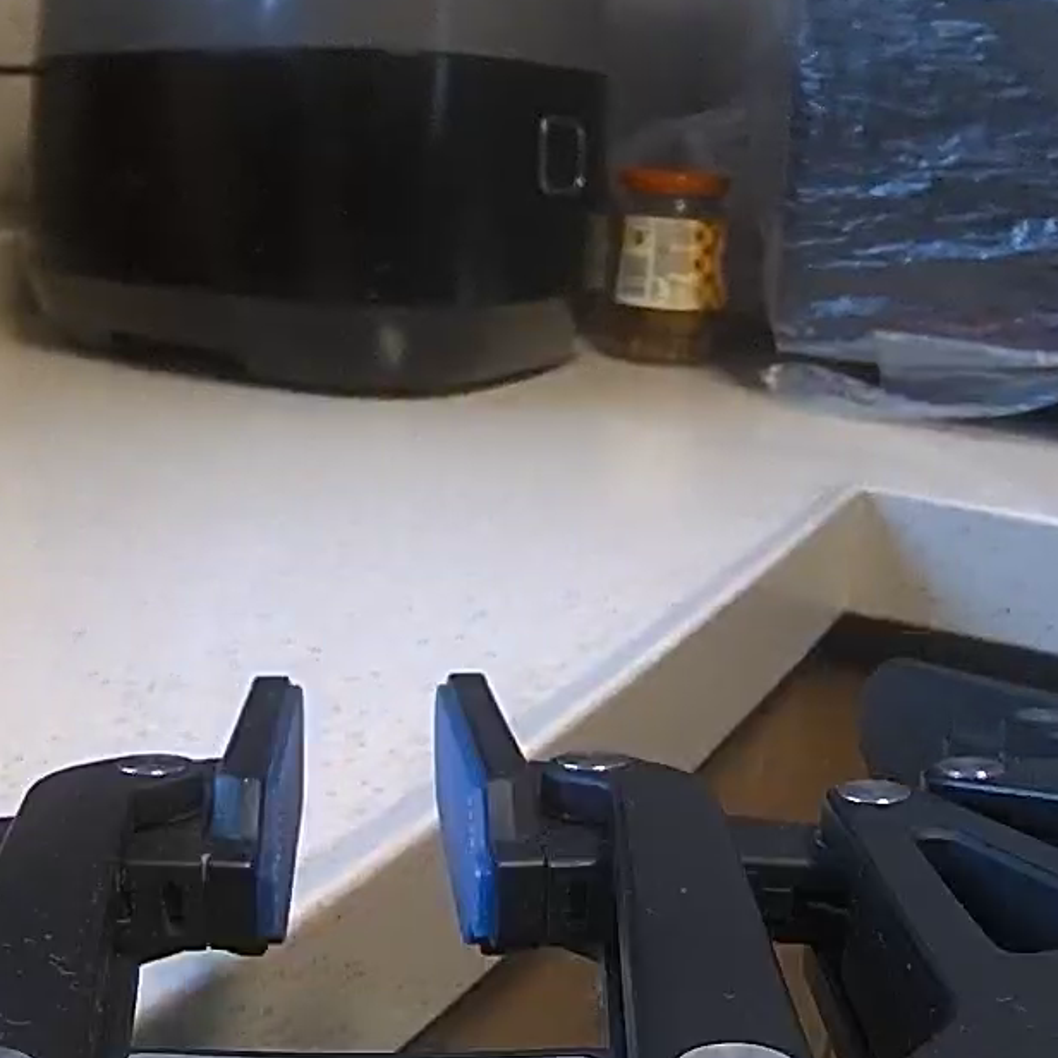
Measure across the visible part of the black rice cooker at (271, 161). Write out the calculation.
Real size ~ 32.2 cm
Edges: (28, 144), (602, 186)
Size in the image = sqrt((602 - 28)**2 + (186 - 144)**2) = 576 px
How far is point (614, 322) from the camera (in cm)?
77.2
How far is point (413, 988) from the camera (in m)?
0.230
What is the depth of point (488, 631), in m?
0.339
